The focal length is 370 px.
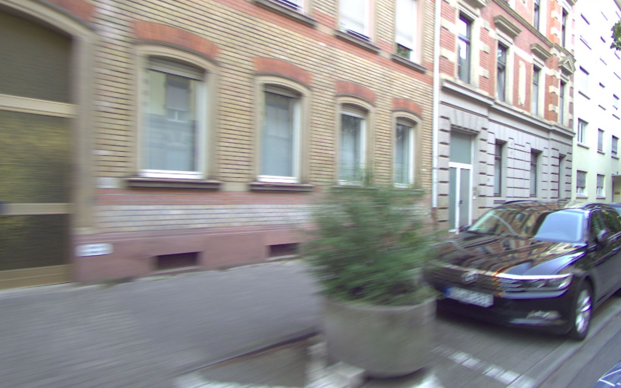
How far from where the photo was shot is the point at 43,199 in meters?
4.98

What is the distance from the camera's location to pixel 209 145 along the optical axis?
6299mm

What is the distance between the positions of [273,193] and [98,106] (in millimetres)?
3184

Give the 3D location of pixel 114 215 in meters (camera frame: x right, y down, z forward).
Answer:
(-2.86, 0.30, 5.39)

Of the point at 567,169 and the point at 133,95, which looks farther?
the point at 567,169

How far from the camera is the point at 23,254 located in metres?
4.88

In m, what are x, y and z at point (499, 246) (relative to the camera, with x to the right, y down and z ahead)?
(2.26, 0.61, 4.36)

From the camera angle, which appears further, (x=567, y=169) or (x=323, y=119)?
(x=567, y=169)

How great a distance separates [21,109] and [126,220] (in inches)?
73.6

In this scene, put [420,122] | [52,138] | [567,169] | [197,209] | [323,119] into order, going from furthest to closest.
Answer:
[567,169] > [420,122] > [323,119] > [197,209] > [52,138]

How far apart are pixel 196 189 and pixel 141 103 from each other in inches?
65.1

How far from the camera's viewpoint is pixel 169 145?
6.46 m

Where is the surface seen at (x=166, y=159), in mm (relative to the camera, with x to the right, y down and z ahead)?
(-2512, -584, 6444)

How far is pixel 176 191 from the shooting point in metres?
5.97

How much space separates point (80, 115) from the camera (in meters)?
5.10

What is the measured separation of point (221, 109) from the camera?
21.0ft

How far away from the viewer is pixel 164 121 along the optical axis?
21.1 ft

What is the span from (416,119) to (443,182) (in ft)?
6.56

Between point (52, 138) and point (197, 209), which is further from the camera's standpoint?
point (197, 209)

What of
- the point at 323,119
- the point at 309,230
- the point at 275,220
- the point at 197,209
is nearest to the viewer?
the point at 309,230

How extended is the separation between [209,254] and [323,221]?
12.1 ft

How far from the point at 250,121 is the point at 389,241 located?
15.2 ft

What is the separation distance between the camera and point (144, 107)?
6.19 meters
